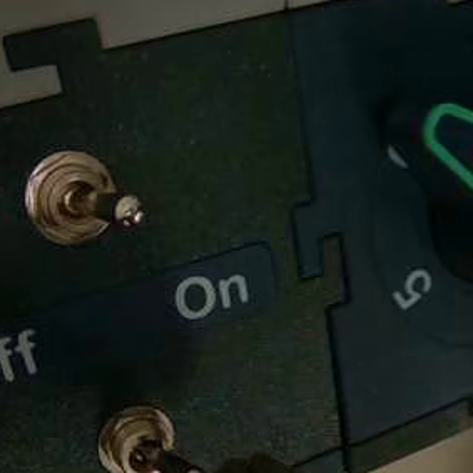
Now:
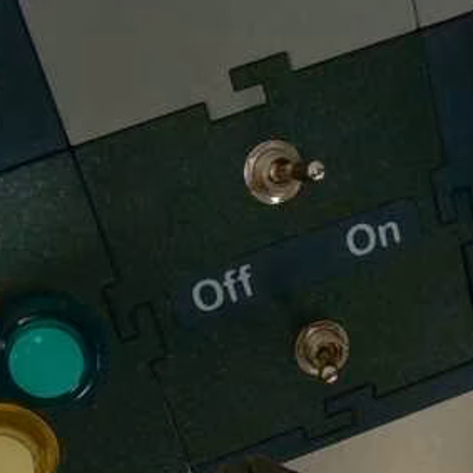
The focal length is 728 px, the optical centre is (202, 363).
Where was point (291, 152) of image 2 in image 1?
[98, 172]
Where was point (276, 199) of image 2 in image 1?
[72, 239]
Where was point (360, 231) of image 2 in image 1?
[194, 286]
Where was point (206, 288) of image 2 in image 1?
out of view
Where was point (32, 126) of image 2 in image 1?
out of view
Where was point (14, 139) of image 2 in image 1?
out of view
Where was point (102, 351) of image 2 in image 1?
out of view
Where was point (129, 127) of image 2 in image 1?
out of view
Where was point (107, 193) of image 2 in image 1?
out of view
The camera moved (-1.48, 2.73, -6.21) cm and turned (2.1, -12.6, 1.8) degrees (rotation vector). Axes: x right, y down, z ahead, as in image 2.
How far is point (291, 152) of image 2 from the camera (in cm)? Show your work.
In image 1: (98, 172)
Lens distortion: small
With the camera's turn undone = (98, 172) rotated by (-2.1, 12.6, -1.8) degrees = (254, 203)
Parallax in y = 203 − 152 = 51 px
Pixels from centre = 203 − 363 = -160 px
Depth = (focal length × move down − pixels from centre × move ahead) / parallax = (728 × 2.73 − (-160) × (-6.21)) / 51 = (1987.44 − 993.6) / 51 = 993.84 / 51 = 19.5 cm
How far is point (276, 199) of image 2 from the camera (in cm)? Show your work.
In image 1: (72, 239)
Lens distortion: small
With the camera's turn undone = (72, 239) rotated by (-2.1, 12.6, -1.8) degrees = (230, 270)
Parallax in y = 270 − 199 = 71 px
Pixels from centre = 270 − 363 = -93 px
Depth = (focal length × move down − pixels from centre × move ahead) / parallax = (728 × 2.73 − (-93) × (-6.21)) / 71 = (1987.44 − 577.53) / 71 = 1409.91 / 71 = 19.9 cm
